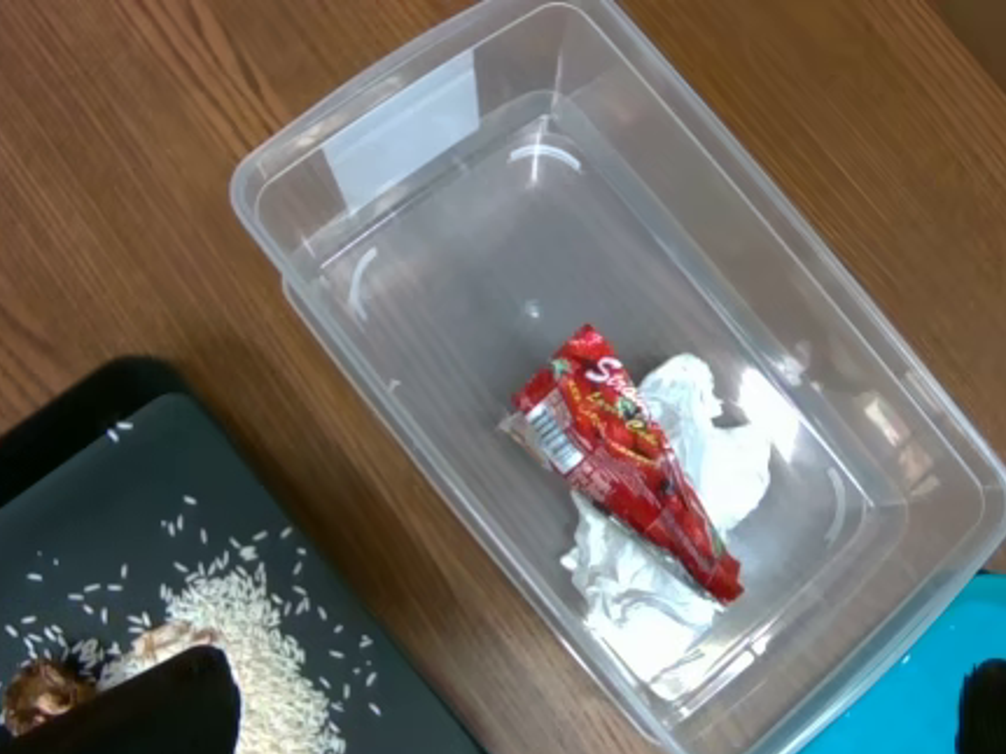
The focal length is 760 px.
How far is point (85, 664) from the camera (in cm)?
34.9
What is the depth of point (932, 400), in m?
0.33
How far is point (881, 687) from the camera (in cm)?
40.4
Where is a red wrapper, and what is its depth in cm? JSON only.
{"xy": [587, 428], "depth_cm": 33.7}
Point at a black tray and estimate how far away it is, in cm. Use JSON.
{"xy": [52, 510], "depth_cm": 35.7}
